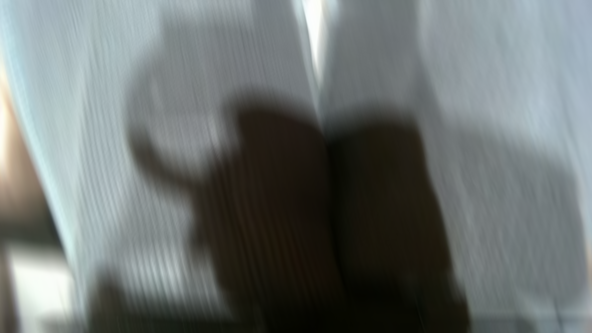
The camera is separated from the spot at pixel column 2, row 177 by five hundred ten millimetres.
